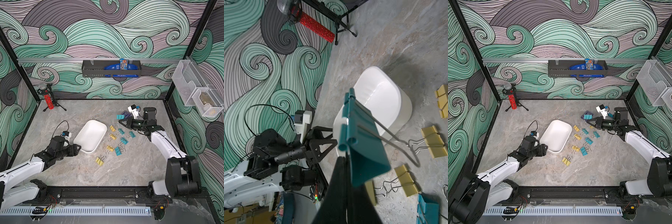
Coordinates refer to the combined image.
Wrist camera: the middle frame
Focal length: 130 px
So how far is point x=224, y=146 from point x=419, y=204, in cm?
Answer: 83.6 centimeters
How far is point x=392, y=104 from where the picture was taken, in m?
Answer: 0.292 meters
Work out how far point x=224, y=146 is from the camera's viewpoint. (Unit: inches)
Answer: 26.4 inches
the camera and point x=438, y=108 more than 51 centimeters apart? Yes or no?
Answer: no
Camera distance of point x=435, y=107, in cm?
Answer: 21.5 centimeters
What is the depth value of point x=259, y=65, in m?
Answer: 0.669 meters
